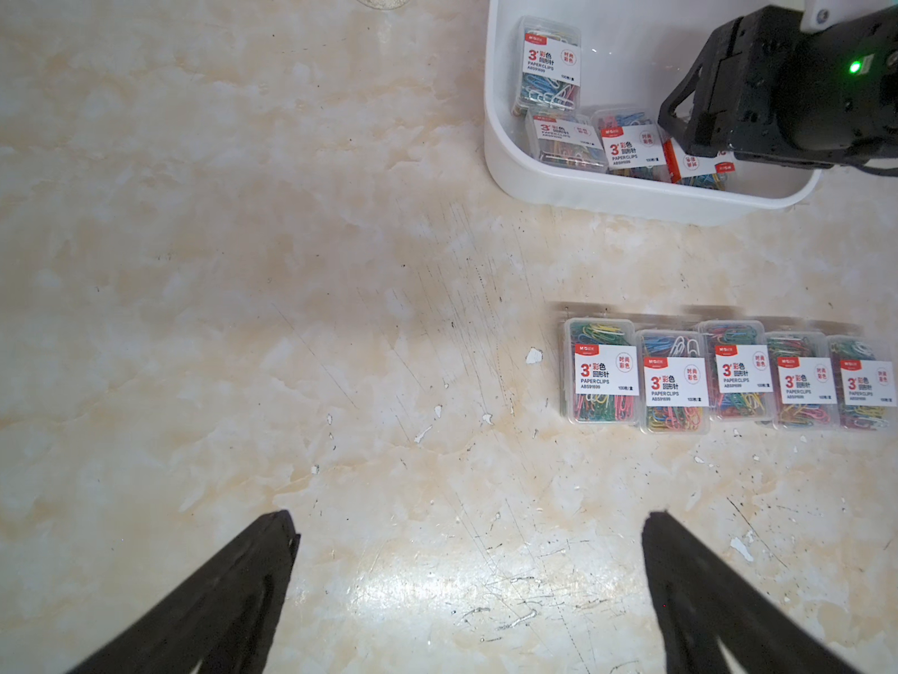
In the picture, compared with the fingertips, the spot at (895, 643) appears lower.
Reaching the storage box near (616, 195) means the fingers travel 11 cm to the right, 5 cm up and 21 cm forward.
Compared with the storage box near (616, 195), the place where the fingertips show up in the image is lower.
